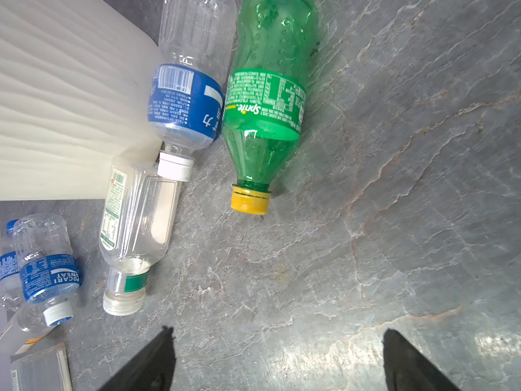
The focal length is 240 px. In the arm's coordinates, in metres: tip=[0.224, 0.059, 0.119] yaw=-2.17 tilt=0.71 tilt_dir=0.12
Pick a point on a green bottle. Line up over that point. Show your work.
Green bottle: pixel (277, 24)
Where the gripper would land: (343, 280)
Offset right in the image: about -0.029 m
Offset up in the image: about 0.172 m
Image right, in the arm's axes = (cos(yaw), sin(yaw)) = (cos(-2.17), sin(-2.17)) = (-0.564, -0.826)
Image up, in the arm's axes = (-sin(yaw), cos(yaw)) = (0.826, -0.564)
Move = offset right * image right + offset up * image up = -0.029 * (-0.564, -0.826) + 0.172 * (0.826, -0.564) = (0.158, -0.073) m
Goal = tip + move = (0.224, 0.059) + (0.158, -0.073) = (0.382, -0.014) m
Distance to move = sqrt(0.158^2 + (-0.073)^2) = 0.174 m
Lined up already (within 0.02 m)? 0.174 >= 0.02, so no
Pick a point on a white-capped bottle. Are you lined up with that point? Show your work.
White-capped bottle: pixel (142, 200)
Where the gripper would land: (343, 280)
Offset right in the image: about -0.185 m
Offset up in the image: about 0.064 m
Image right, in the arm's axes = (cos(yaw), sin(yaw)) = (cos(-2.17), sin(-2.17)) = (-0.564, -0.826)
Image up, in the arm's axes = (-sin(yaw), cos(yaw)) = (0.826, -0.564)
Move = offset right * image right + offset up * image up = -0.185 * (-0.564, -0.826) + 0.064 * (0.826, -0.564) = (0.157, 0.117) m
Goal = tip + move = (0.224, 0.059) + (0.157, 0.117) = (0.381, 0.176) m
Distance to move = sqrt(0.157^2 + 0.117^2) = 0.196 m
Lined up (within 0.02 m)? 0.196 >= 0.02, so no
